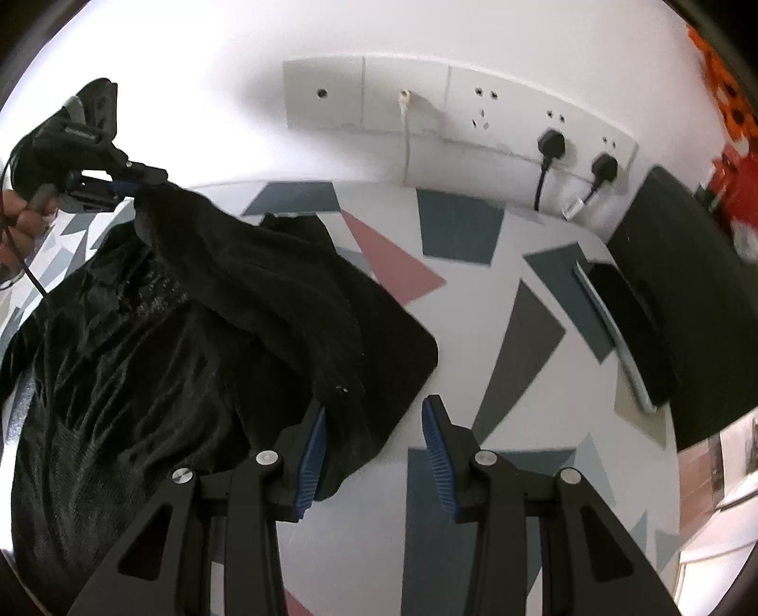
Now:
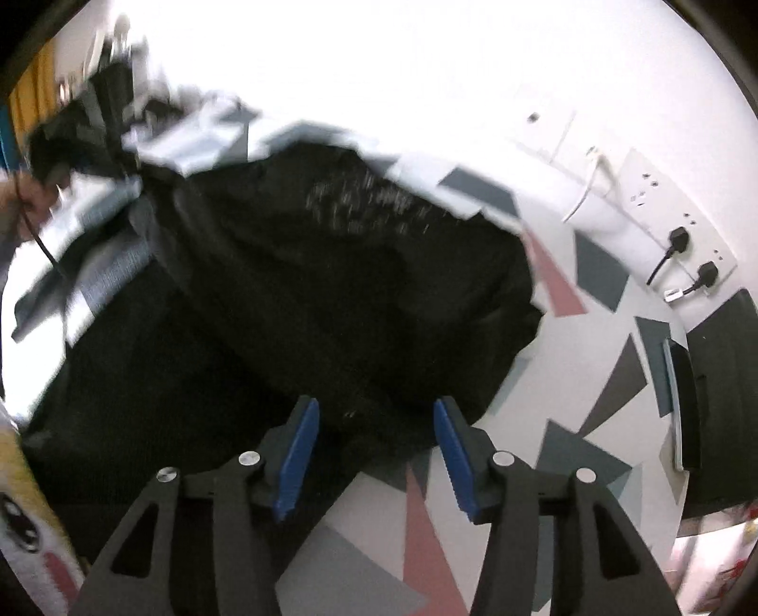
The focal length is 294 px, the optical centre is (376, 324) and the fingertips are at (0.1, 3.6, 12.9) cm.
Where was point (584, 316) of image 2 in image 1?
[444, 287]
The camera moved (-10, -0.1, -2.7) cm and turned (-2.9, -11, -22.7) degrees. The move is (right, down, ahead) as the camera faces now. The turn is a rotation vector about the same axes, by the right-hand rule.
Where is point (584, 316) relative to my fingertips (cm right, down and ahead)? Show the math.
Match in image 1: (444, 287)
Lens distortion: too large to triangulate
Depth by eye ≈ 23.1 cm
Right of the camera ≈ 20.1 cm
Down from the camera ≈ -0.8 cm
Offset = (right, down, depth) - fingertips = (20.1, -0.8, 23.1) - (0.1, 3.6, 12.9) = (20.0, -4.4, 10.2) cm
Between the fingers? no
